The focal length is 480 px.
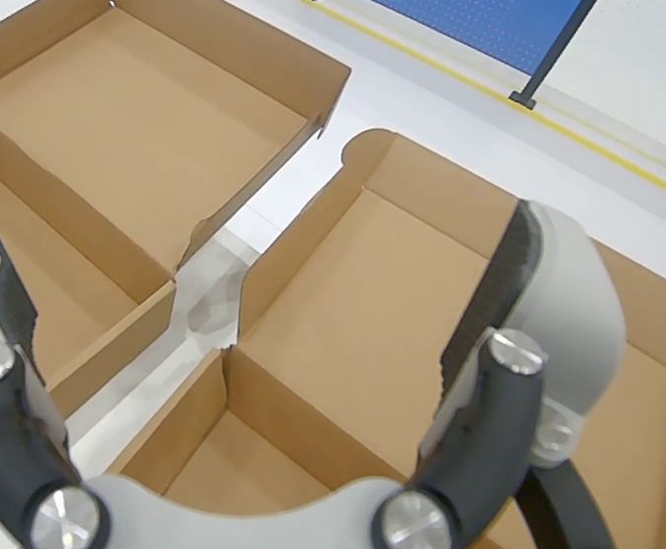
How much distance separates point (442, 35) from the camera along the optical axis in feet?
8.640

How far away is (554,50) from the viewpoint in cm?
233.6

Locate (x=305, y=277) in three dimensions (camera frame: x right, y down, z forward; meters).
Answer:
(-0.019, 0.000, 0.400)

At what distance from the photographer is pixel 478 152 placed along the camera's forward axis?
2203mm

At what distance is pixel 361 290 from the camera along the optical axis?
411 mm

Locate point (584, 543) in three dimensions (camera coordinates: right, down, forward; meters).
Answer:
(0.038, 0.040, 0.084)

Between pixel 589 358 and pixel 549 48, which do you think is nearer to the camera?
pixel 589 358

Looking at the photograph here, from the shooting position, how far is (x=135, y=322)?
0.339 meters

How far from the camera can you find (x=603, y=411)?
402mm

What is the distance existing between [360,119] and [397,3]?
104.0 cm

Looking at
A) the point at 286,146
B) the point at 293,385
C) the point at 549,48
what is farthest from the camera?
the point at 549,48

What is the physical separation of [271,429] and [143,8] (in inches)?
18.25

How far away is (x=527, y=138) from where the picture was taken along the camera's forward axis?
2442mm

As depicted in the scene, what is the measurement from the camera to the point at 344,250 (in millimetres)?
424

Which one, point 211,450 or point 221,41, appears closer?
point 211,450

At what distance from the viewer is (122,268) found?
0.409 m

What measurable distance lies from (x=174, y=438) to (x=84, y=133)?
296mm

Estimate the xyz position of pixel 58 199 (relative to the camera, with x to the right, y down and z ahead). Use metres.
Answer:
(-0.253, -0.069, 0.404)

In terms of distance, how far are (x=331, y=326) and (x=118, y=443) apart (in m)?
0.184

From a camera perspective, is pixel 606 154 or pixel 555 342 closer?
pixel 555 342

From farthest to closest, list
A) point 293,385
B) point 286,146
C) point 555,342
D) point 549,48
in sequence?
1. point 549,48
2. point 286,146
3. point 293,385
4. point 555,342

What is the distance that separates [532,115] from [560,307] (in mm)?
2822

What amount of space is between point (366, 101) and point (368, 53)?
56.9cm
